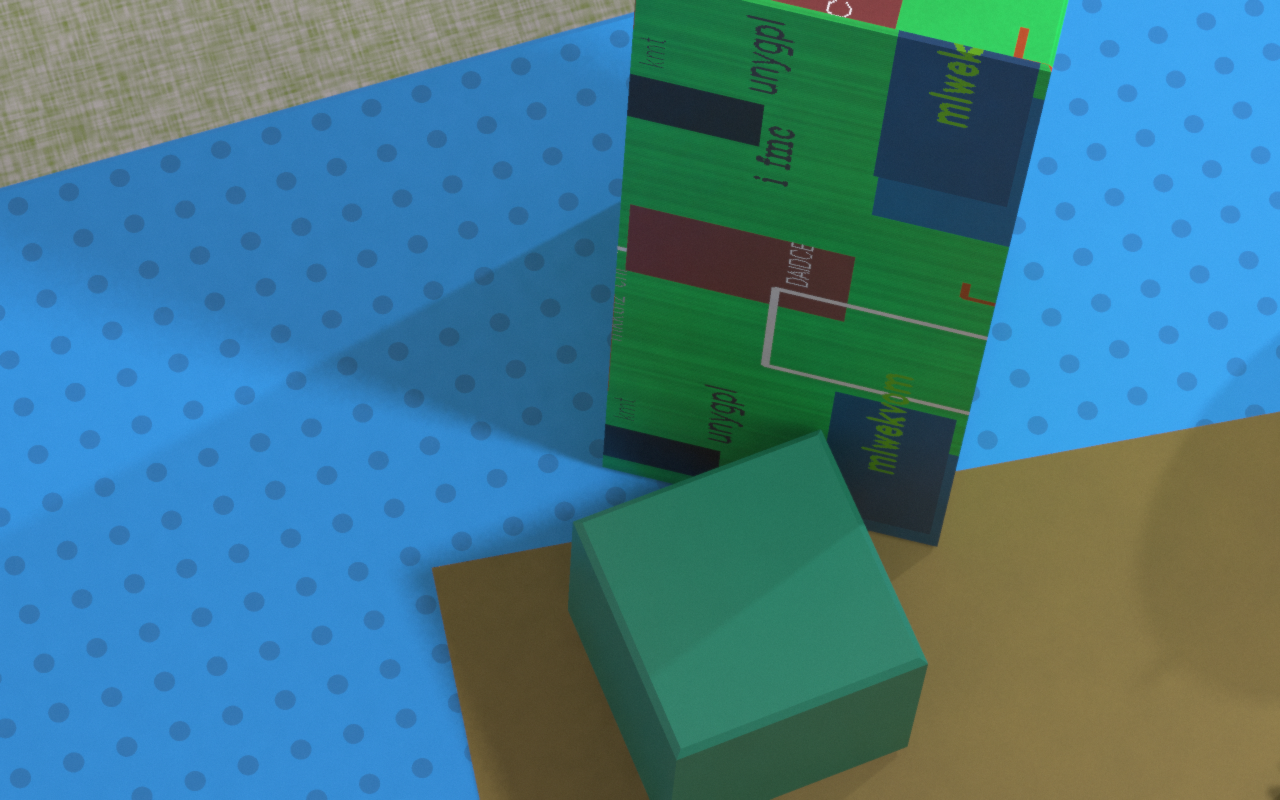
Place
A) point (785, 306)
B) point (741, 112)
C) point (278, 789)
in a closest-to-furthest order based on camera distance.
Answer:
point (741, 112) < point (785, 306) < point (278, 789)

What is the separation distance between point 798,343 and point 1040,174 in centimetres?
12.9

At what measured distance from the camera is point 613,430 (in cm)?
104.0

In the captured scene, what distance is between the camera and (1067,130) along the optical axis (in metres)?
1.094

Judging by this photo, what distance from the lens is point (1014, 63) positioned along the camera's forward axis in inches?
33.61

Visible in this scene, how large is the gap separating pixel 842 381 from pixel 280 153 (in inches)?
6.15

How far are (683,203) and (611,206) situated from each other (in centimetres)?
15.0

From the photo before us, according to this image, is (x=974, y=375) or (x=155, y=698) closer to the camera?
(x=974, y=375)

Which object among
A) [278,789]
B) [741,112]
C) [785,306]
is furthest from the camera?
[278,789]

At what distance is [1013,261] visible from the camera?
1.082 metres

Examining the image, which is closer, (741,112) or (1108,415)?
(741,112)

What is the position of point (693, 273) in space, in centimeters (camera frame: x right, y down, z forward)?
(1.0, -2.3, 96.1)

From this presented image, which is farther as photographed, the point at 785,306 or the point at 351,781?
the point at 351,781

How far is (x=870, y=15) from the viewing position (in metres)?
0.855

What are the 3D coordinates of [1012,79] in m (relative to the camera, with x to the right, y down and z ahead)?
(0.062, -0.053, 0.859)

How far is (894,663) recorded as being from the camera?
3.251 feet

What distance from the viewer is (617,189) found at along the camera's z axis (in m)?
1.085

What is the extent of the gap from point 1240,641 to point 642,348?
0.144m

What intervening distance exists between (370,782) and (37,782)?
2.60 inches

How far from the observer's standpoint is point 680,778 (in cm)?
99.5

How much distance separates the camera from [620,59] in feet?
3.598

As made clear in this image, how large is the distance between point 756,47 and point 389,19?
103.7cm

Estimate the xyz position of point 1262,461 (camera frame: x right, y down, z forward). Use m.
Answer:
(0.128, 0.013, 1.066)
